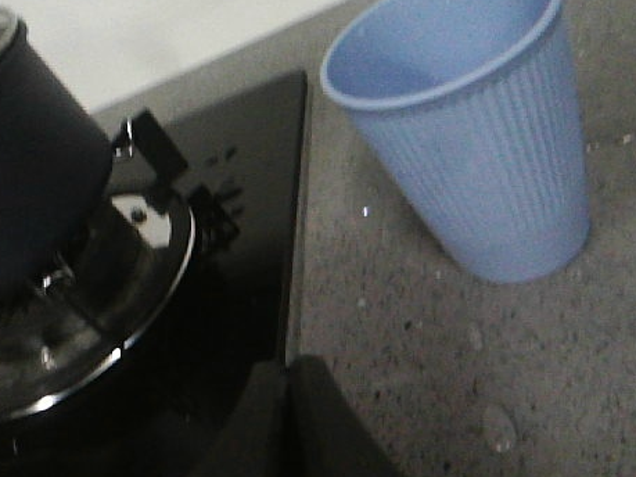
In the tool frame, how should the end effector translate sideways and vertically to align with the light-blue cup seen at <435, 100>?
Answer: 40 mm right and 35 mm up
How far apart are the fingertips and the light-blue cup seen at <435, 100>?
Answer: 113 mm
